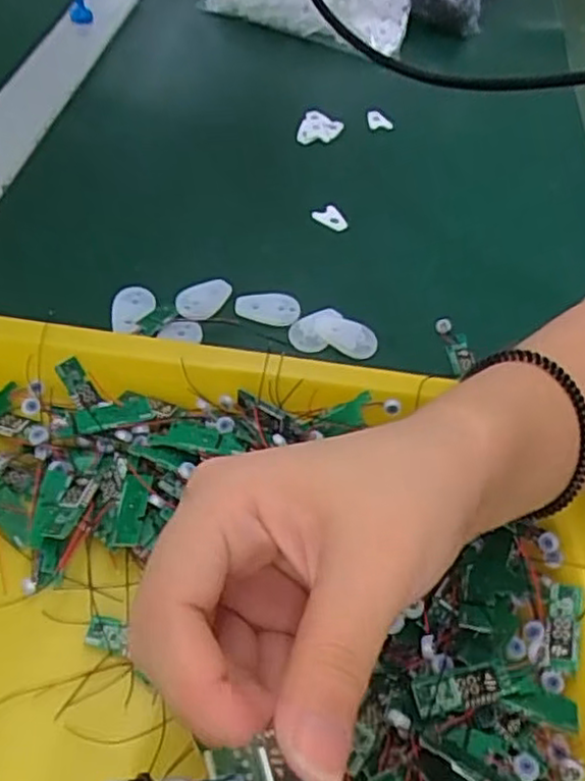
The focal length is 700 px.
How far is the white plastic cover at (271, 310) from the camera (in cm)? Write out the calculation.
Edges: (234, 310), (300, 310)
Actual size ≈ 3.8 cm
Size in the image = 300 - 234 = 66 px
Depth = focal length · actual size / size in the image = 700 · 3.8 / 66 = 40.3 cm
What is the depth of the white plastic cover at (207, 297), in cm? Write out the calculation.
Edges: (176, 309), (232, 290)
Actual size ≈ 3.3 cm
Size in the image = √((232 - 176)² + (309 - 290)²) = 59 px
Depth = focal length · actual size / size in the image = 700 · 3.3 / 59 = 39.2 cm
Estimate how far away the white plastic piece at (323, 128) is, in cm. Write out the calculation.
Edges: (297, 128), (344, 128)
Actual size ≈ 3.5 cm
Size in the image = 344 - 297 = 47 px
Depth = focal length · actual size / size in the image = 700 · 3.5 / 47 = 52.1 cm
